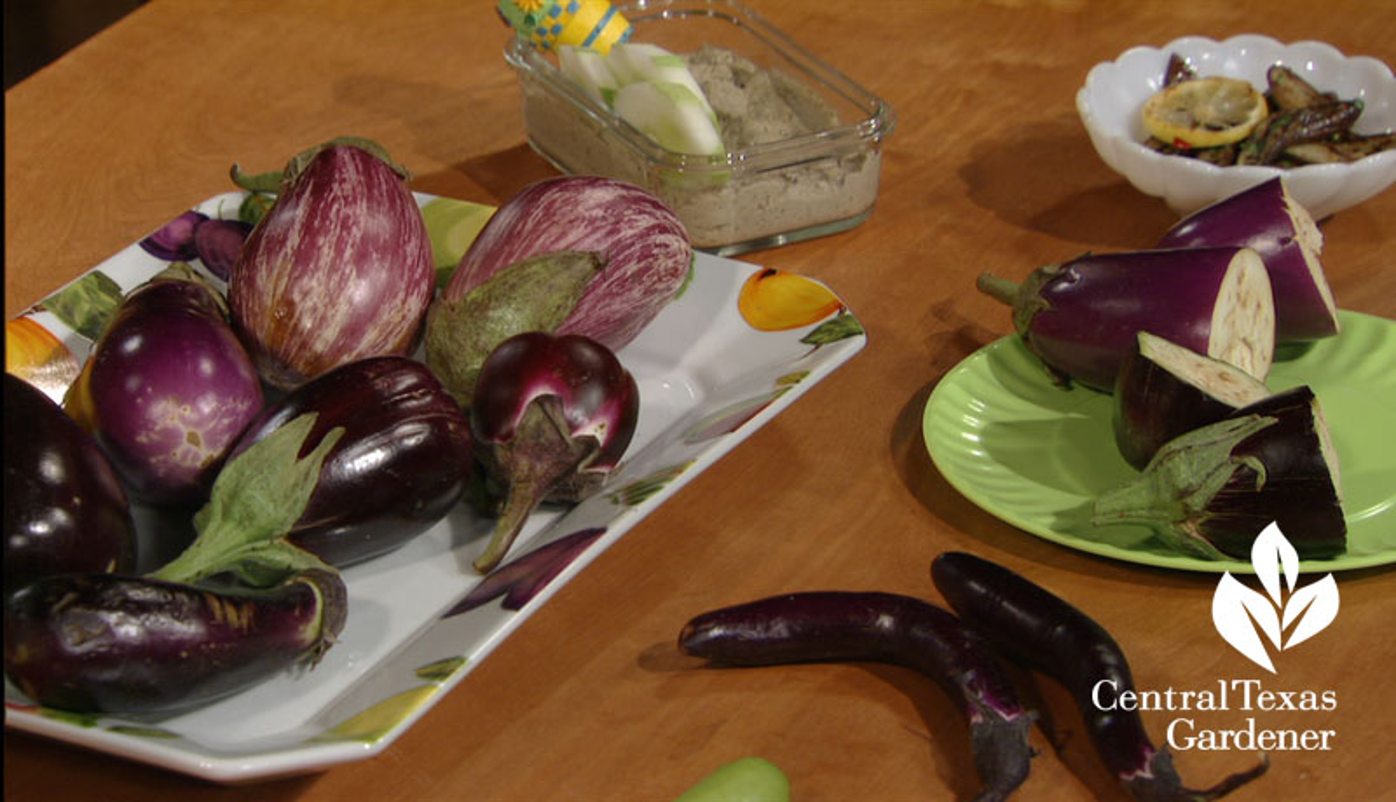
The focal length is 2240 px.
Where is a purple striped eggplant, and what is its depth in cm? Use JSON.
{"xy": [1142, 300], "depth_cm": 95.2}
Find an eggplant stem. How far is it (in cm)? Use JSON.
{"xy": [533, 471], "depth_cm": 85.0}
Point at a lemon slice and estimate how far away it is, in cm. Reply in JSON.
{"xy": [1204, 112], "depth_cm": 115.7}
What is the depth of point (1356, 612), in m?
0.861
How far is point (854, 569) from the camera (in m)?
0.893
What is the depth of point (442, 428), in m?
0.834
